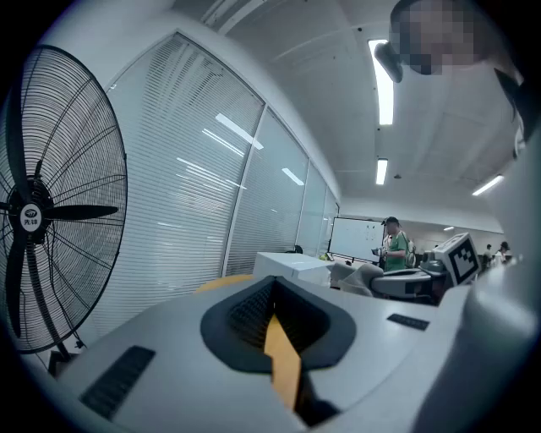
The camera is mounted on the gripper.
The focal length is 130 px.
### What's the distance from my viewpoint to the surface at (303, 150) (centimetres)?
approx. 174.6 cm

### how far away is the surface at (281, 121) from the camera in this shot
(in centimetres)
approx. 128.3 cm

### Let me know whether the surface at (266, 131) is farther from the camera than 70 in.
no

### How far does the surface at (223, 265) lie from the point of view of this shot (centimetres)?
approx. 91.1 cm

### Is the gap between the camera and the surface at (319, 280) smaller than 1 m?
yes

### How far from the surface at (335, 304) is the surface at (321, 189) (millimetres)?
approx. 2599 mm

